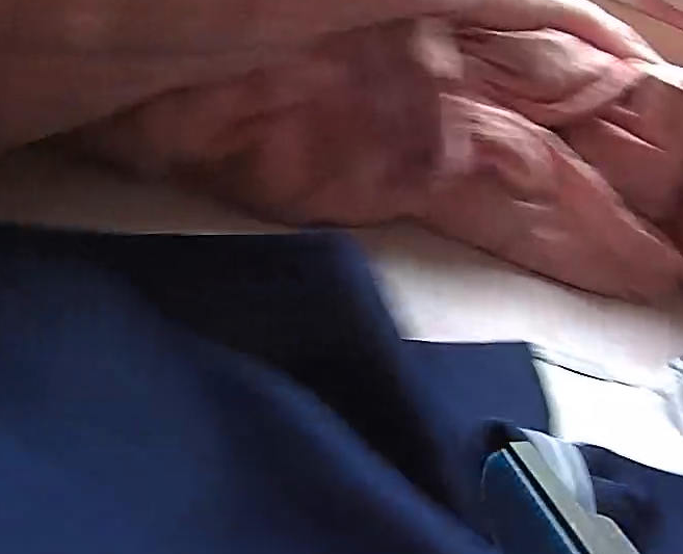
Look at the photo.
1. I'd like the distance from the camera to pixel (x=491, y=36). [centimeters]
It's roughly 48.8 cm from the lens.
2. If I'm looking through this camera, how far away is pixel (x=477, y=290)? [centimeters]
I'd estimate 43.9 cm.
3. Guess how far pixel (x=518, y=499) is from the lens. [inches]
I'd say 3.8 in.
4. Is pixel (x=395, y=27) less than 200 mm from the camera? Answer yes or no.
no
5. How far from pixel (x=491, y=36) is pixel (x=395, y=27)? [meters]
Estimated: 0.138 m.
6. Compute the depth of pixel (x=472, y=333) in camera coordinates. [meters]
Estimated at 0.392 m.
